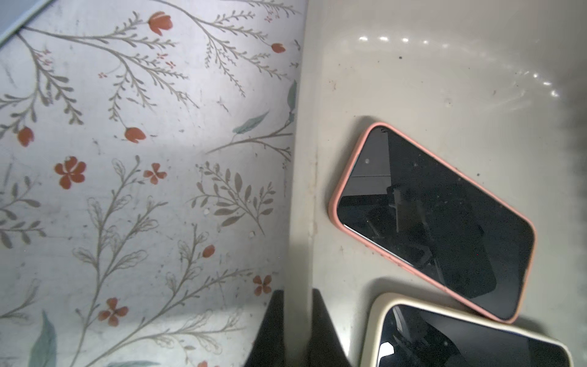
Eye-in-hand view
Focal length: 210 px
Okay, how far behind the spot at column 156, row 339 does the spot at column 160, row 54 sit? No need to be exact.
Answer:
Depth difference is 2 centimetres.
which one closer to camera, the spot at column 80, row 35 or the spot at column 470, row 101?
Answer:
The spot at column 80, row 35 is closest.
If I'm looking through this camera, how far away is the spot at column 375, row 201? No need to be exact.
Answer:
Approximately 13 centimetres.
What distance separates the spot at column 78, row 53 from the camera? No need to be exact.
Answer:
Around 13 centimetres.
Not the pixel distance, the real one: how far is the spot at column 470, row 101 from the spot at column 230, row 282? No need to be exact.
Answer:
Roughly 21 centimetres in a straight line.
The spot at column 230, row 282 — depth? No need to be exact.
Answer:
I'd say 13 centimetres.
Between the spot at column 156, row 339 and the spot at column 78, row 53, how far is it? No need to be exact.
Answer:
About 17 centimetres apart.
